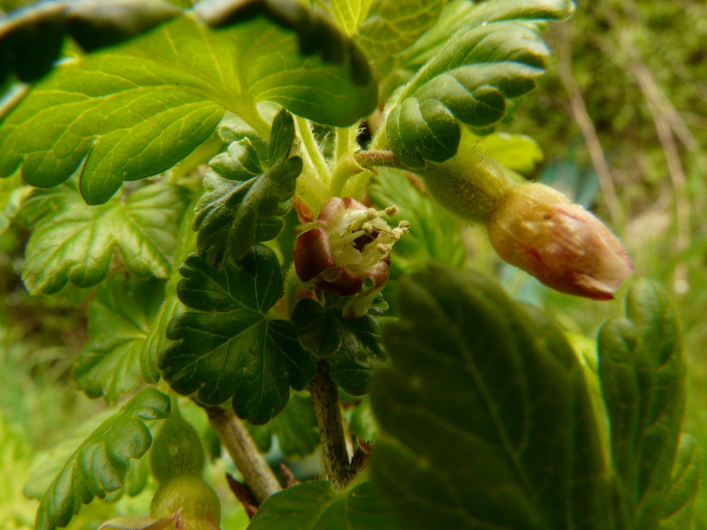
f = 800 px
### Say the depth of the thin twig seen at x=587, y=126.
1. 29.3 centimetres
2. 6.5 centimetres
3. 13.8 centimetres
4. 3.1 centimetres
1.

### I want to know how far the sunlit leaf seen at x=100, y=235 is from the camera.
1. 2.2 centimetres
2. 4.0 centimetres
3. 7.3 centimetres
3.

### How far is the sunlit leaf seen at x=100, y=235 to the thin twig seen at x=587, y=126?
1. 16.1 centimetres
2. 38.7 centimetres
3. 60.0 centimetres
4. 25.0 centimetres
4.

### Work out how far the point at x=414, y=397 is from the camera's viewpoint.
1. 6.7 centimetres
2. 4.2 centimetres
2.

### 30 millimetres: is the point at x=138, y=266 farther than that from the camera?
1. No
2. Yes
2.

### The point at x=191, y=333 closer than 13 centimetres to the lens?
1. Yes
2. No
1.

